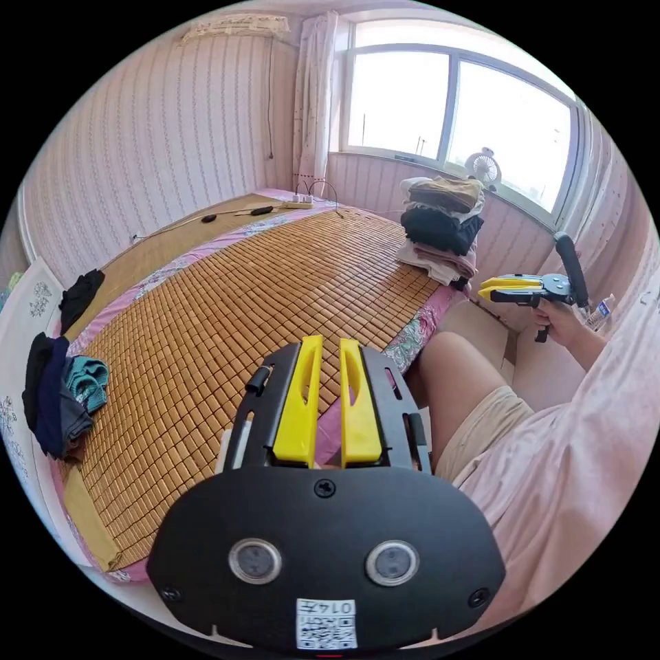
<question>For this image, determine the depth of the point at (299, 473). (in inches)</question>
<answer>1.9 inches</answer>
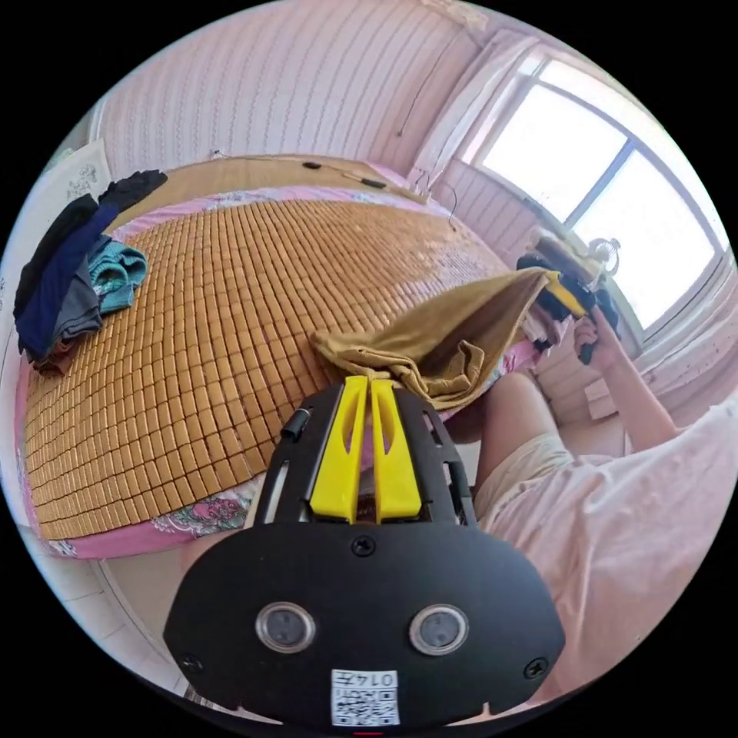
<question>For this image, determine the depth of the point at (322, 280). (in inches)</question>
<answer>23.4 inches</answer>
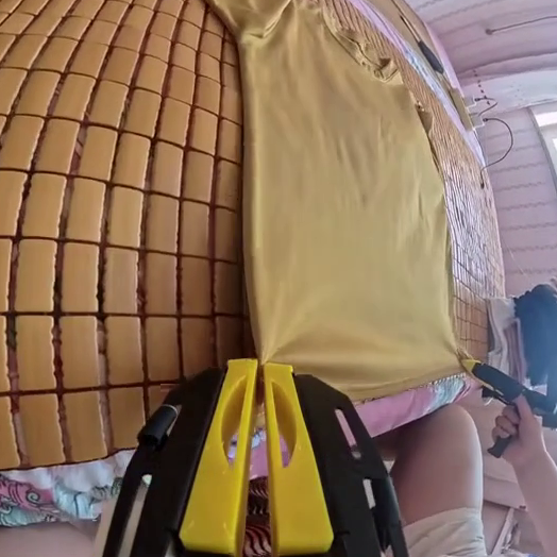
<question>For this image, determine the depth of the point at (76, 259). (in inches)</question>
<answer>7.2 inches</answer>
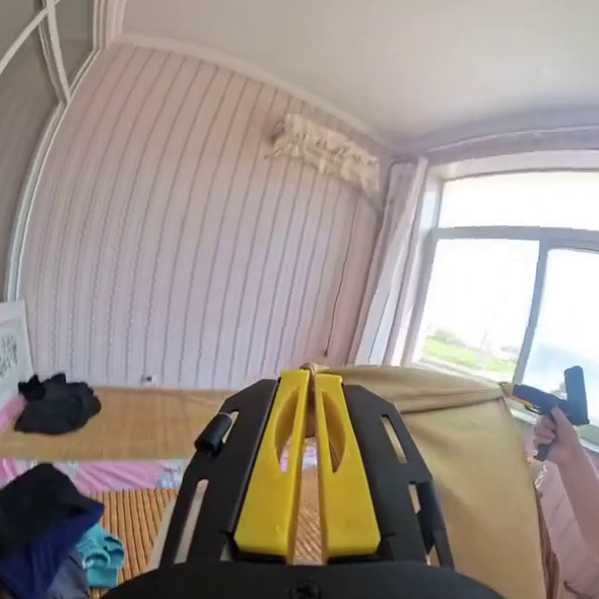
<question>For this image, determine the depth of the point at (375, 485). (in inches)</question>
<answer>2.5 inches</answer>
